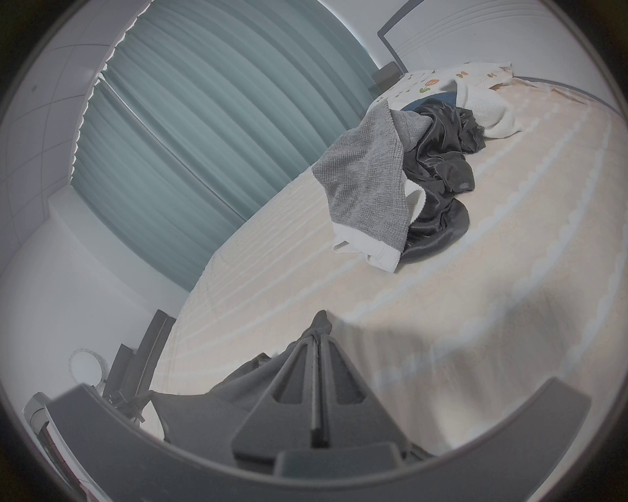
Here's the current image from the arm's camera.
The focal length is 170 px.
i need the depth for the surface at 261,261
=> 0.480 metres
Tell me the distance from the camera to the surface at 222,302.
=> 0.493 metres
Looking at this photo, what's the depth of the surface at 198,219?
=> 1.504 metres
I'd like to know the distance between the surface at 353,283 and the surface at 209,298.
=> 0.660 metres
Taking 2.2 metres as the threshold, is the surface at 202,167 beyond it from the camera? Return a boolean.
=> False
